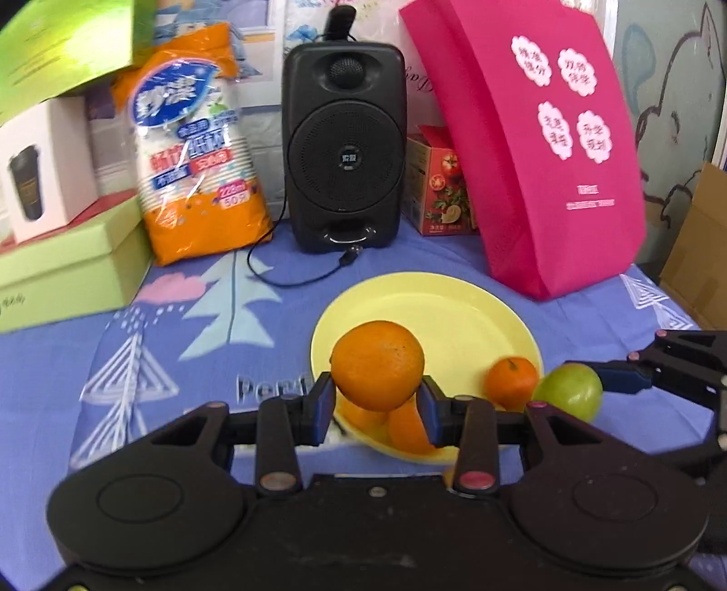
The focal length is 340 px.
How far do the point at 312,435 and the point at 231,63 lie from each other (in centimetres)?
40.1

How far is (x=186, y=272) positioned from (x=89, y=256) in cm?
11.7

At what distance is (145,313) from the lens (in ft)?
0.920

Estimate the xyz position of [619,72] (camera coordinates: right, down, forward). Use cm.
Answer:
(49.1, -46.3, 43.2)

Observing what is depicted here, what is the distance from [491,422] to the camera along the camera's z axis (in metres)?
0.087

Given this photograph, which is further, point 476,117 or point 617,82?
point 617,82

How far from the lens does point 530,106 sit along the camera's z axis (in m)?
0.300

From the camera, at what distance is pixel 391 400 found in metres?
0.136

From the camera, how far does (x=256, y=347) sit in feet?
0.867

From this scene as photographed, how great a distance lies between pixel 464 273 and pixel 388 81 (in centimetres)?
21.5

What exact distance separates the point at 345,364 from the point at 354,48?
0.292 metres

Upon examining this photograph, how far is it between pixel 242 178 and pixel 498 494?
1.224 ft

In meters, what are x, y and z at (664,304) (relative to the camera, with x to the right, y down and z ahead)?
(0.402, 0.005, 0.349)

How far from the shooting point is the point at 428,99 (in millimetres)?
414

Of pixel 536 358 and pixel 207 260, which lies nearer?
pixel 536 358

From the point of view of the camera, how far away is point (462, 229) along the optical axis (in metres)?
0.418

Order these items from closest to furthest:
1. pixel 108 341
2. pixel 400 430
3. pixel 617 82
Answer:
pixel 400 430, pixel 108 341, pixel 617 82

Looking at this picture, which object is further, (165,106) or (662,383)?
(165,106)

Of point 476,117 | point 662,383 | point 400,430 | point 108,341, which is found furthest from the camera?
point 476,117

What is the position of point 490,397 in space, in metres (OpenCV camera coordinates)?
(0.083, 0.070, 0.231)

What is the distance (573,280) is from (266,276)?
0.331 m

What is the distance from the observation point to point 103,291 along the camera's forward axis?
0.262 m

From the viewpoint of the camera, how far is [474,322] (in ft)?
1.006
